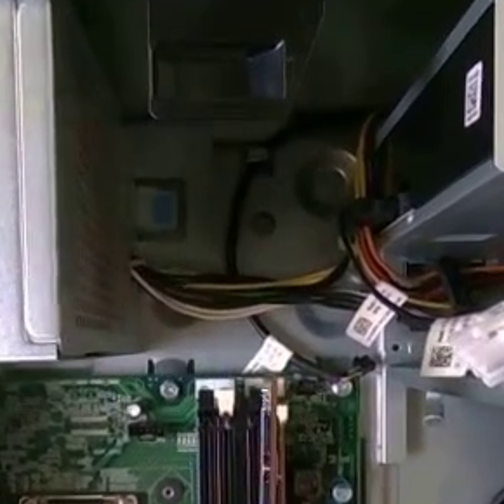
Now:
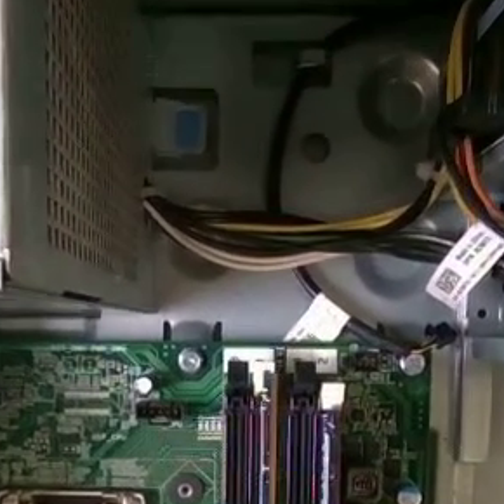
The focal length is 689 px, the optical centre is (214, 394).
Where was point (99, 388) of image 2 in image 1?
[99, 413]
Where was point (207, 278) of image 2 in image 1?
[181, 325]
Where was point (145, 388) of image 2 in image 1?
[134, 412]
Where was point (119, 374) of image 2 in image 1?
[114, 402]
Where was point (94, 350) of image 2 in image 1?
[94, 383]
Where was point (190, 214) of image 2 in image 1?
[167, 278]
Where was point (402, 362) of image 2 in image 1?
[334, 387]
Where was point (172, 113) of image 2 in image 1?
[151, 198]
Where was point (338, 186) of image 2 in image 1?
[281, 251]
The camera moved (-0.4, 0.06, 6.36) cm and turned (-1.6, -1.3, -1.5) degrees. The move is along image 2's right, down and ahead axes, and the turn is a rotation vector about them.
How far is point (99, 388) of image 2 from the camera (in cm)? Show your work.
Match in image 1: (99, 413)
Lens distortion: small
Without the rotation = (99, 413) rotated by (1.6, 1.3, 1.5) degrees = (115, 391)
Shift in x = 115 - 99 = 16 px
Pixels from centre = 115 - 214 = -99 px
Depth = (focal length * move right - pixels from centre * move ahead) / shift = (689 * (-0.4) - (-99) * 6.36) / 16 = (-275.6 - (-629.64)) / 16 = 354.04 / 16 = 22.1 cm
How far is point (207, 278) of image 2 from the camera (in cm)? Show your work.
Match in image 1: (181, 325)
Lens distortion: small
Without the rotation = (181, 325) rotated by (1.6, 1.3, 1.5) degrees = (199, 305)
Shift in y = 305 - 278 = 27 px
Pixels from centre = 305 - 394 = -89 px
Depth = (focal length * move down - pixels from centre * move ahead) / shift = (689 * 0.06 - (-89) * 6.36) / 27 = (41.34 - (-566.04)) / 27 = 607.38 / 27 = 22.5 cm
